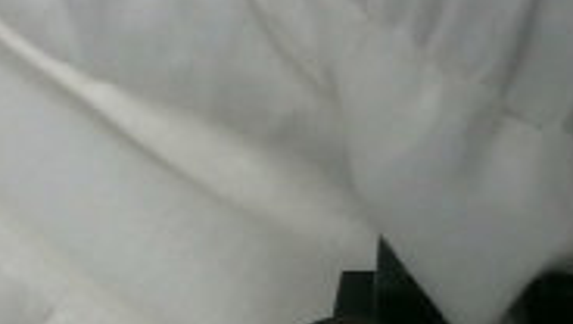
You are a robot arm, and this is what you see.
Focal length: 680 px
Tell me the distance between the spot at (169, 129) and the spot at (185, 182). (Unit: millimetres)
Answer: 11 millimeters
I want to know how far the spot at (169, 129) is from the camera. (Unit: millimetres)
Answer: 133 millimeters
I want to know how far the spot at (185, 182) is from the camera. (Unit: millimetres)
Answer: 128 millimeters
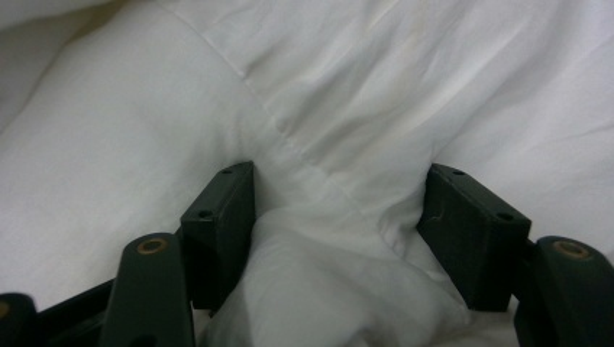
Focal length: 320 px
Tell me the distance between the spot at (145, 22) and the spot at (374, 96). (Unit: millimetres)
Answer: 105 millimeters
I want to know how far the spot at (131, 127) is from the camera. (Unit: millimetres)
Answer: 121 millimeters
I want to know how far the spot at (314, 61) is from the camera. (Unit: millimetres)
Answer: 120 millimeters
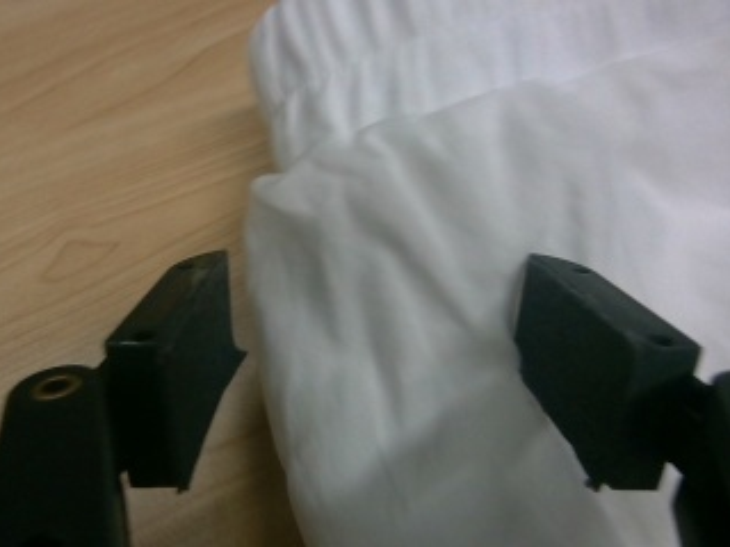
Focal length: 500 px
Tell me the distance between the spot at (135, 395) and the spot at (51, 240). (Unit: millimetres)
Answer: 88 millimeters
I want to know how far the spot at (51, 240) is from the camera. (Unit: millimetres)
Answer: 131 millimeters
I want to know how far the spot at (489, 477) is from the camera. (Unit: millimetres)
Answer: 88 millimeters
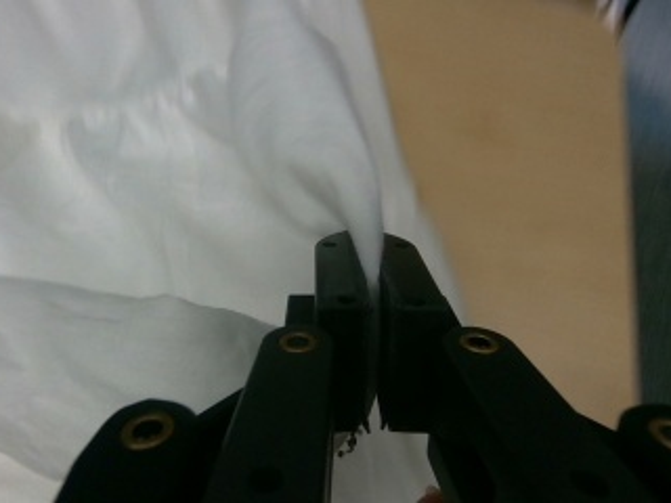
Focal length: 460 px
Tell me the distance between the spot at (556, 177) and the spot at (135, 480). (Unit: millimetres)
Answer: 311 millimeters
I want to know how far the spot at (498, 175) is from the camera. (Unit: millimetres)
Answer: 298 millimeters
I want to know how far the spot at (458, 221) is from the camera. (Unit: millimetres)
Answer: 272 millimeters
